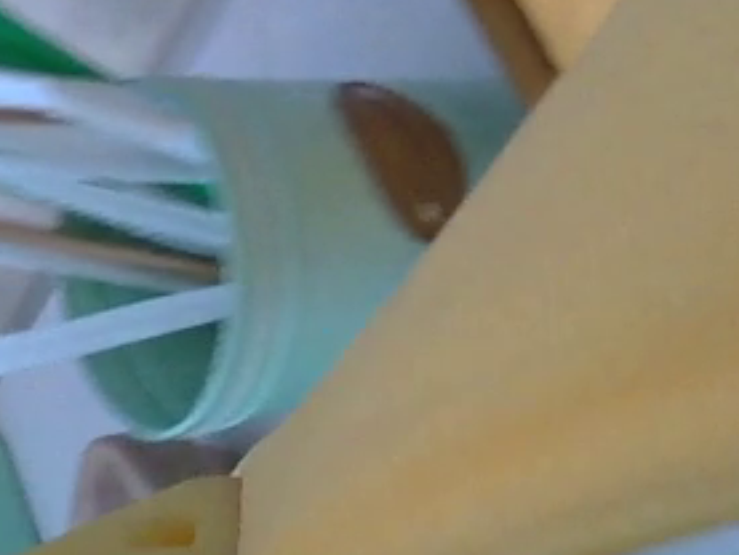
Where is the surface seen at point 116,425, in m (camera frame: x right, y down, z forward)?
(-0.157, 0.092, 0.648)

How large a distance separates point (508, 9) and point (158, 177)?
0.12m

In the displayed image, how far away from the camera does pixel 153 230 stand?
1.051 feet

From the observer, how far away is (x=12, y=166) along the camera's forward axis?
10.23 inches

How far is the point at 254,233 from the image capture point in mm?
269

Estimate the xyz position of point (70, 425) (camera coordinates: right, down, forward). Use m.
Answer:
(-0.201, 0.100, 0.701)

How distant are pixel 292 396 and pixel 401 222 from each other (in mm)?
58

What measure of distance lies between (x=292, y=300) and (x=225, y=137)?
4.6 cm

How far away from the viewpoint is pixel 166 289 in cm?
33.8

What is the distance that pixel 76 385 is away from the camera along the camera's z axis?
2.258ft

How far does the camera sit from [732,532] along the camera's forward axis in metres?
0.35

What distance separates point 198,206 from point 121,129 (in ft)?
0.20

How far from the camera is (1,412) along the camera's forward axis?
2.593 ft

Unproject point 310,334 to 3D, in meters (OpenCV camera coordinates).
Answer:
(-0.016, 0.015, 0.288)

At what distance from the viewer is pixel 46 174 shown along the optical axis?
0.27 metres

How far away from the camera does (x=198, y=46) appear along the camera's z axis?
21.32 inches
